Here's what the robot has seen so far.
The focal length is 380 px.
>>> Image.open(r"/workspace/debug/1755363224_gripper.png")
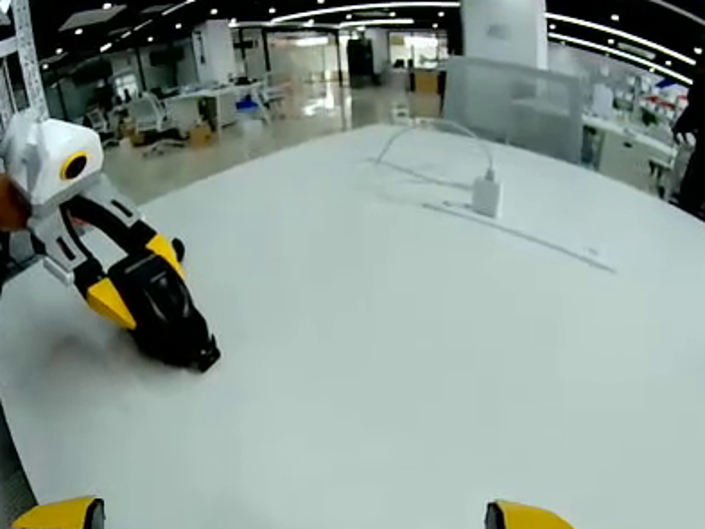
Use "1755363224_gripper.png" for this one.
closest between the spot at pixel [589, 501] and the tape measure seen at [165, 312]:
The spot at pixel [589, 501]
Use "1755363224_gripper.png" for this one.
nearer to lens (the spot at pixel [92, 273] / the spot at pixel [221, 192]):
The spot at pixel [92, 273]
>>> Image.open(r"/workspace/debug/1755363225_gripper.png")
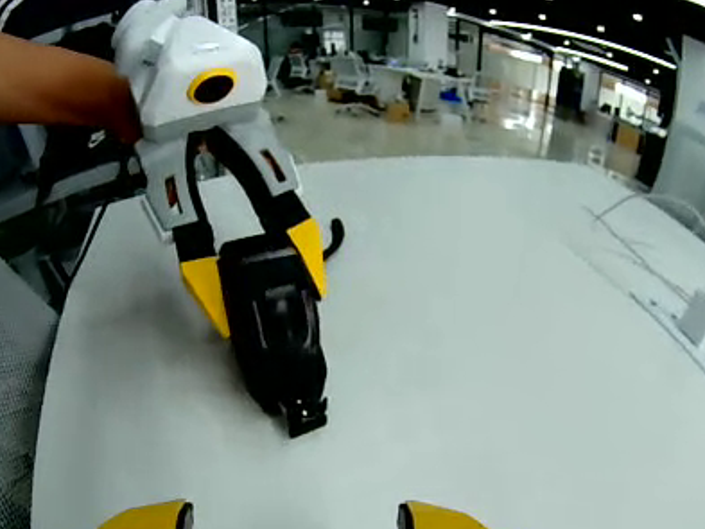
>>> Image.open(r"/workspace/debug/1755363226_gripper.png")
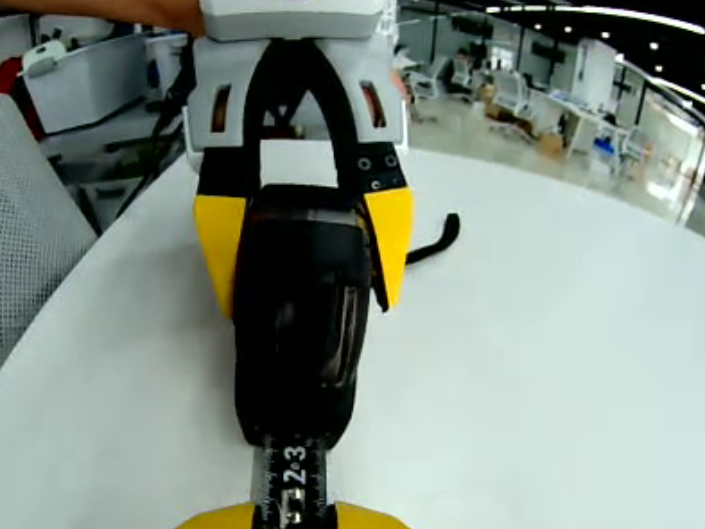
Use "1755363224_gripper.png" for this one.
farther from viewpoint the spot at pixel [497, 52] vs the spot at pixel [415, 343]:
The spot at pixel [497, 52]
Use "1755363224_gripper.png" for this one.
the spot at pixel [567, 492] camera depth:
18.2 centimetres
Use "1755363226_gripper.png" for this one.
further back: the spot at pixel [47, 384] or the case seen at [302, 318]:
The spot at pixel [47, 384]
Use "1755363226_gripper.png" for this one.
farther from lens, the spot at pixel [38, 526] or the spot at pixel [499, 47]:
The spot at pixel [499, 47]
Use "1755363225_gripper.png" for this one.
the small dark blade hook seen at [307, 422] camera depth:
19.2 centimetres
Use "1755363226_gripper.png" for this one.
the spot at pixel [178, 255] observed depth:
24.0 centimetres
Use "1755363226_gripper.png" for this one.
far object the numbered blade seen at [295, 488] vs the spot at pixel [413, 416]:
The spot at pixel [413, 416]
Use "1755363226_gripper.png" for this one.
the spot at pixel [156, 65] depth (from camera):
104.2 centimetres
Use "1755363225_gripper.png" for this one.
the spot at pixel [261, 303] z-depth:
18.5 centimetres
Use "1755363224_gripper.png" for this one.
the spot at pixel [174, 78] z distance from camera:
520.3 centimetres
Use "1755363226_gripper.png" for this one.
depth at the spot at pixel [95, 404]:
13.6 centimetres
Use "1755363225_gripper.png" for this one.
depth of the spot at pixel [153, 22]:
15.8 centimetres
